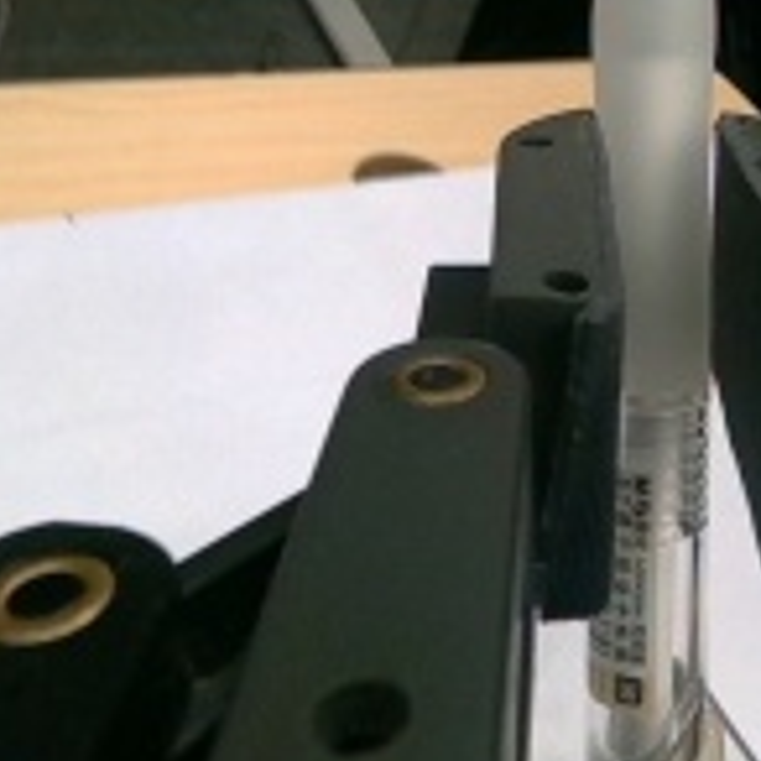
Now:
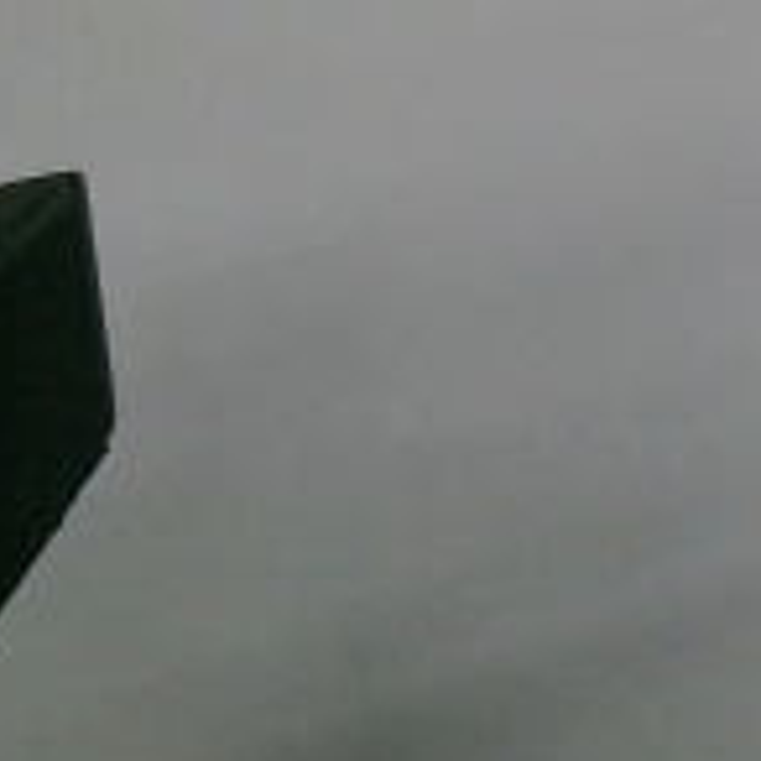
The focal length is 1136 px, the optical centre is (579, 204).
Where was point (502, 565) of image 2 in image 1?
out of view
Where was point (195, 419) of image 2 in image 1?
out of view
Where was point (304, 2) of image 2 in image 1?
out of view
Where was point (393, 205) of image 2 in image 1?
out of view
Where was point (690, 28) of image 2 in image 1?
out of view
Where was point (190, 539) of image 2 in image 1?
out of view
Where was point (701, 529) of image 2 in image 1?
out of view
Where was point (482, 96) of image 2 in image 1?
out of view
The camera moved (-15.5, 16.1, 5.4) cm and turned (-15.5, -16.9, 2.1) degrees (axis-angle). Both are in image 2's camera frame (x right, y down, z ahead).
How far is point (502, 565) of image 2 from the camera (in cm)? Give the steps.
Same point in image 1: out of view, so can't triangulate
Depth ≈ 13.4 cm
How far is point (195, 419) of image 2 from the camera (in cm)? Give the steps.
Same point in image 1: out of view, so can't triangulate
Depth ≈ 13.9 cm
